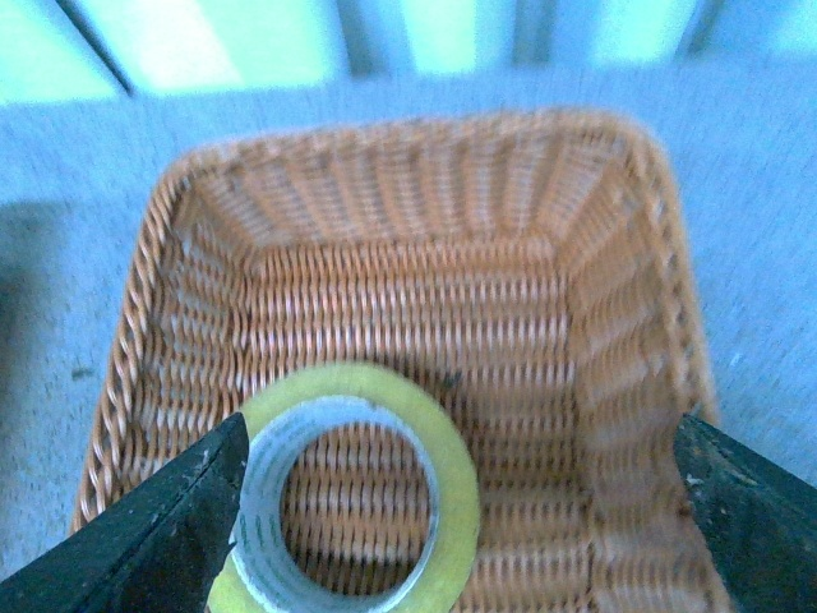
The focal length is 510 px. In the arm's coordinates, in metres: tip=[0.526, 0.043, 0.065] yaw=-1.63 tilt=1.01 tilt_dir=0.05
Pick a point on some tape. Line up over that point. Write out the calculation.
Tape: at (319, 399)
Going straight down, the gripper lands at: (468, 493)
Offset right in the image: about -0.058 m
Offset up in the image: about 0.036 m
Image right, in the arm's axes = (cos(yaw), sin(yaw)) = (cos(-1.63), sin(-1.63)) = (-0.059, -0.998)
Image up, in the arm's axes = (-sin(yaw), cos(yaw)) = (0.998, -0.059)
Move = offset right * image right + offset up * image up = -0.058 * (-0.059, -0.998) + 0.036 * (0.998, -0.059) = (0.039, 0.056) m
New position = tip + move = (0.526, 0.043) + (0.039, 0.056) = (0.565, 0.099) m
Distance to move = sqrt(0.039^2 + 0.056^2) = 0.068 m
Lined up to begin with (within 0.02 m)? 0.068 >= 0.02, so no
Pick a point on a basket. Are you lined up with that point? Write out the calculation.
Basket: at (494, 258)
Going straight down, the gripper lands at: (468, 493)
Offset right in the image: about 0.017 m
Offset up in the image: about 0.126 m
Image right, in the arm's axes = (cos(yaw), sin(yaw)) = (cos(-1.63), sin(-1.63)) = (-0.059, -0.998)
Image up, in the arm's axes = (-sin(yaw), cos(yaw)) = (0.998, -0.059)
Move = offset right * image right + offset up * image up = 0.017 * (-0.059, -0.998) + 0.126 * (0.998, -0.059) = (0.125, -0.024) m
New position = tip + move = (0.526, 0.043) + (0.125, -0.024) = (0.651, 0.019) m
Distance to move = sqrt(0.125^2 + (-0.024)^2) = 0.127 m
Lined up (within 0.02 m)? 0.127 >= 0.02, so no
